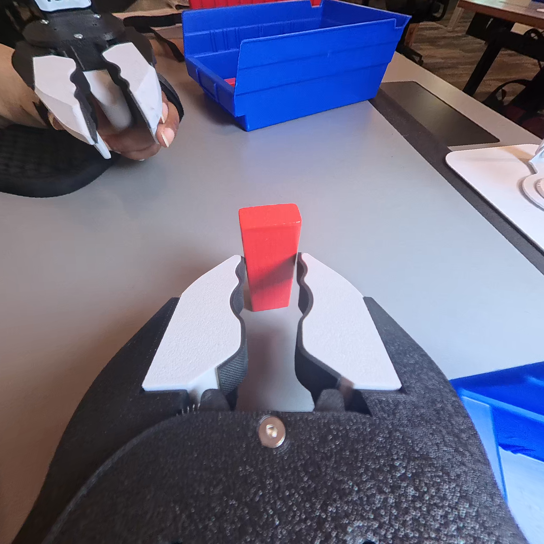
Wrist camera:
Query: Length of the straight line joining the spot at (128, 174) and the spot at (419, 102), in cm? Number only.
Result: 49.9
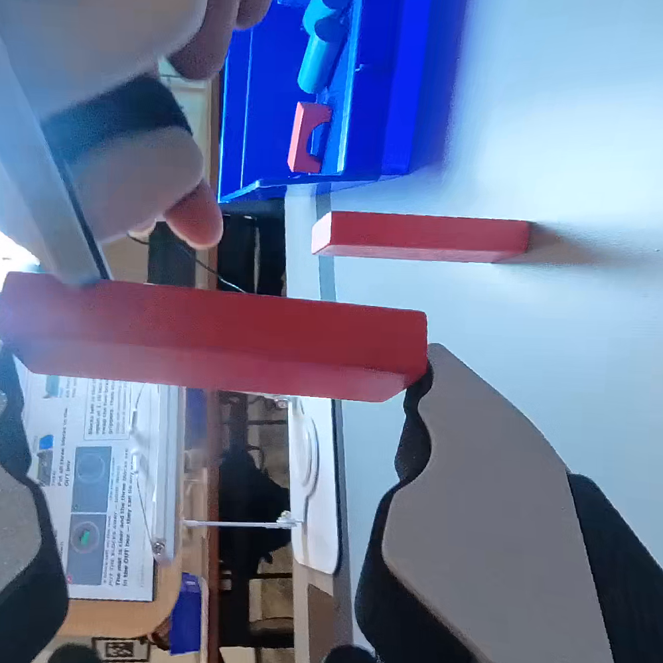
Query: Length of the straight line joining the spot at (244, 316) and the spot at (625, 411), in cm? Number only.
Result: 15.7
